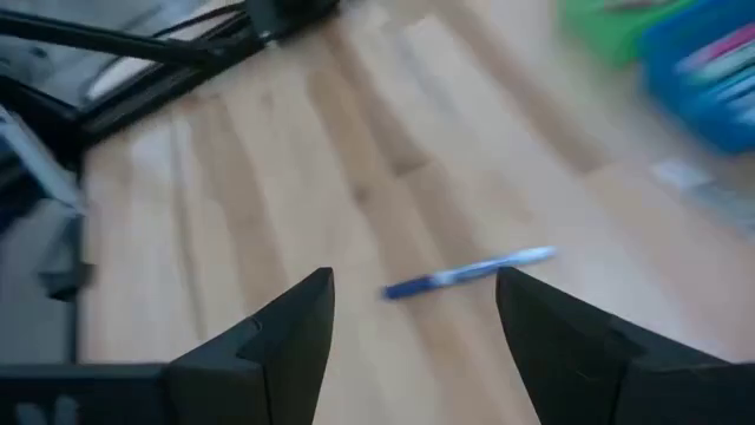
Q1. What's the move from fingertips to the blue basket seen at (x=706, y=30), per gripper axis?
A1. 251 millimetres to the right, then 87 millimetres up, then 242 millimetres forward.

